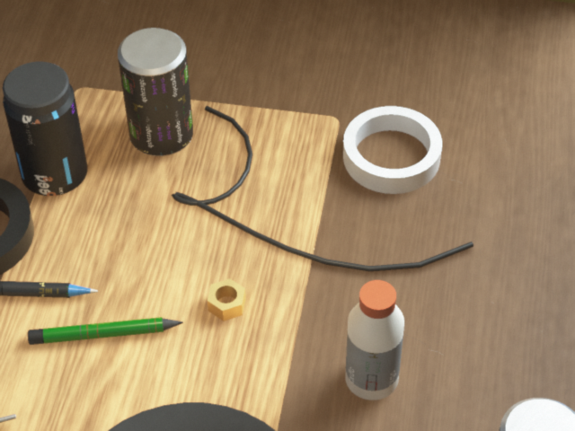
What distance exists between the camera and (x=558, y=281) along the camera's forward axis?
1.245 meters

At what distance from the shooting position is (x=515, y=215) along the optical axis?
1297 millimetres

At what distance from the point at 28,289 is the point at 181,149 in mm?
225

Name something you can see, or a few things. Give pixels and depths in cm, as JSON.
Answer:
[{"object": "nut", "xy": [225, 291], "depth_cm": 122.8}]

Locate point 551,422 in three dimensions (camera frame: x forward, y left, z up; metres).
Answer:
(1.007, -0.200, -0.157)

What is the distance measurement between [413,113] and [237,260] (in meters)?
0.248

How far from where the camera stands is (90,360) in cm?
119.0

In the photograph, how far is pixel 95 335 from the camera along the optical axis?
3.925ft

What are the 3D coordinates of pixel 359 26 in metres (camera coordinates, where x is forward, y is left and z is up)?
(1.476, -0.081, 0.211)

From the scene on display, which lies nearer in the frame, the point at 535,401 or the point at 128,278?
the point at 535,401

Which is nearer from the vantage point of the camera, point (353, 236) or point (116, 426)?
point (116, 426)

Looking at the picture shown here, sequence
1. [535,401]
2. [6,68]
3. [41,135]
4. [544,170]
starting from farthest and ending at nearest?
[6,68] > [544,170] > [41,135] > [535,401]

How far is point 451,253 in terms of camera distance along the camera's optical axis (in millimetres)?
1260

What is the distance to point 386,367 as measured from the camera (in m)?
1.128

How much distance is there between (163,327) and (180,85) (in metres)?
0.243

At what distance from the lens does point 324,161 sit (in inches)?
52.87

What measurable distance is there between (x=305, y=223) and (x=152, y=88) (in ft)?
0.645

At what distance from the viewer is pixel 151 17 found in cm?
148.8
